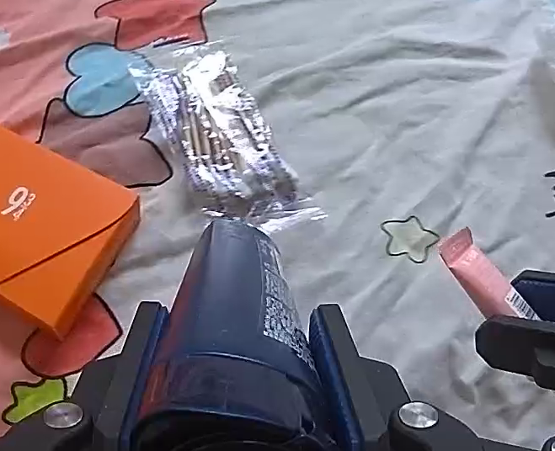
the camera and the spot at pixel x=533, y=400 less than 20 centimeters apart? no
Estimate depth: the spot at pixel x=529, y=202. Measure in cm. 30.4 centimeters
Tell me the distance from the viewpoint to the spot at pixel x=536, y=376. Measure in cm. 13.1 centimeters
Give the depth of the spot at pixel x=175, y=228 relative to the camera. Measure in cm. 25.8 centimeters
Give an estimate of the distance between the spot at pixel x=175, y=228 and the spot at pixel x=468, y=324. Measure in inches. 6.3 inches
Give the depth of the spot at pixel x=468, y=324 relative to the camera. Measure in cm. 25.6 centimeters
